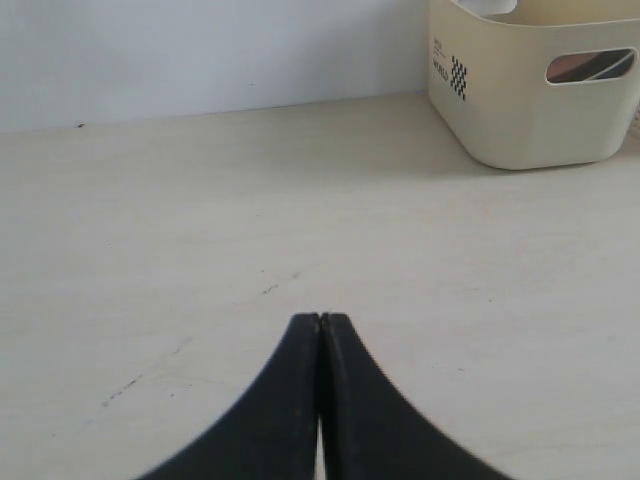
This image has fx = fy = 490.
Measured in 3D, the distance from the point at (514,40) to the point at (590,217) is 0.162 m.
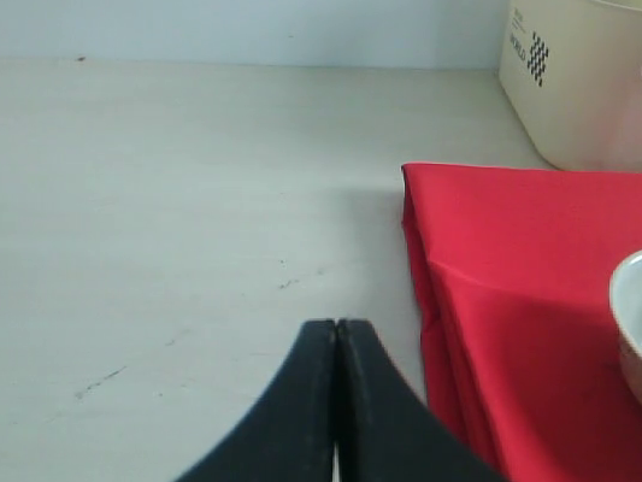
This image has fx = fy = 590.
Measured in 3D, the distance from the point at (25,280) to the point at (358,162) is 0.254 m.
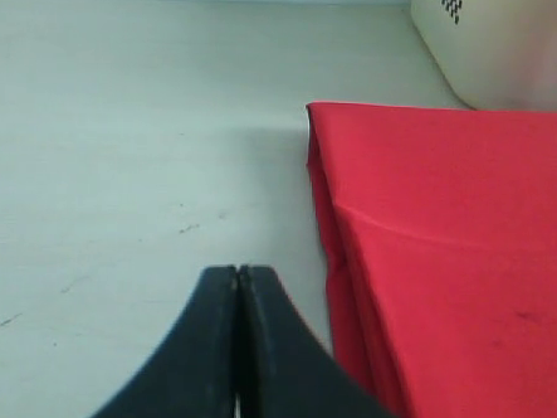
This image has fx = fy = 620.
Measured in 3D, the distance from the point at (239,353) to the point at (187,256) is 0.253 m.
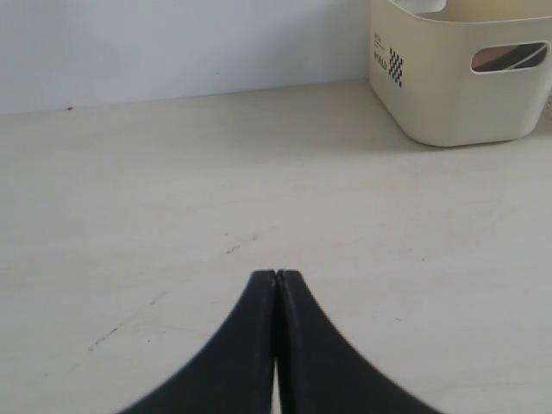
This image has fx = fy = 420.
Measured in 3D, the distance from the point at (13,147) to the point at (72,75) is 0.129 m.
